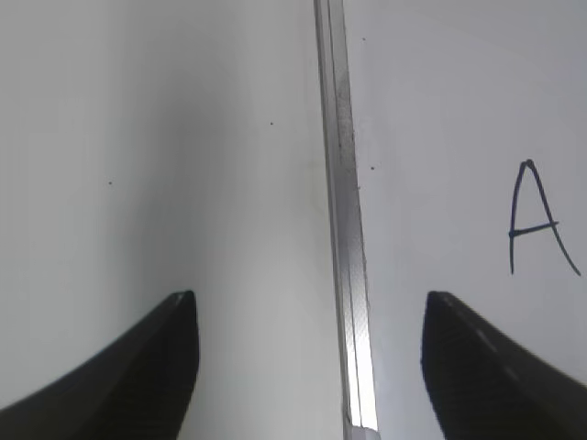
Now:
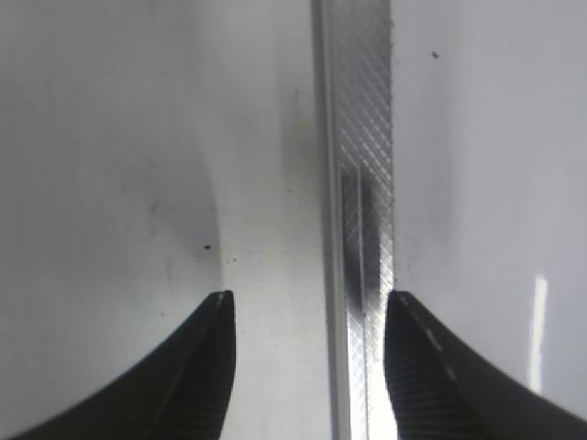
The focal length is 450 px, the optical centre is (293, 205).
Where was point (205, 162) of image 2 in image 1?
[270, 86]
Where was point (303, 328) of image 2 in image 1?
[312, 164]
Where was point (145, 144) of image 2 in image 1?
[246, 78]
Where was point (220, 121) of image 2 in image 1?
[277, 69]
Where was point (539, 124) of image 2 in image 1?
[417, 70]
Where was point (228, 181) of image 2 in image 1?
[279, 94]
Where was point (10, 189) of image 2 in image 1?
[193, 95]
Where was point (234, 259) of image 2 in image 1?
[281, 129]
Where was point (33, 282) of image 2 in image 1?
[197, 135]
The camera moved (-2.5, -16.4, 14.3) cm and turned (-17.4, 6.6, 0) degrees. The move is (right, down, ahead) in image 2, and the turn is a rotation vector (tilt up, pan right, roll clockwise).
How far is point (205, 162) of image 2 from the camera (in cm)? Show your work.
Same point in image 1: (270, 86)
Lens distortion: small
With the camera's turn undone = (270, 86) rotated by (17.4, -6.6, 0) degrees = (210, -82)
Shift in y = -82 - 162 = -244 px
Pixels from centre = -82 - 205 = -287 px
Depth = (focal length × move down - pixels from centre × move ahead) / shift = (450 × (-16.4) - (-287) × 14.3) / (-244) = (-7380 - (-4104.1)) / (-244) = -3275.9 / (-244) = 13.4 cm
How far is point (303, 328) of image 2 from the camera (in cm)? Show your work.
Same point in image 1: (312, 164)
Lens distortion: small
With the camera's turn undone = (312, 164) rotated by (17.4, -6.6, 0) degrees = (259, 17)
Shift in y = 17 - 328 = -311 px
Pixels from centre = 17 - 205 = -188 px
Depth = (focal length × move down - pixels from centre × move ahead) / shift = (450 × (-16.4) - (-188) × 14.3) / (-311) = (-7380 - (-2688.4)) / (-311) = -4691.6 / (-311) = 15.1 cm
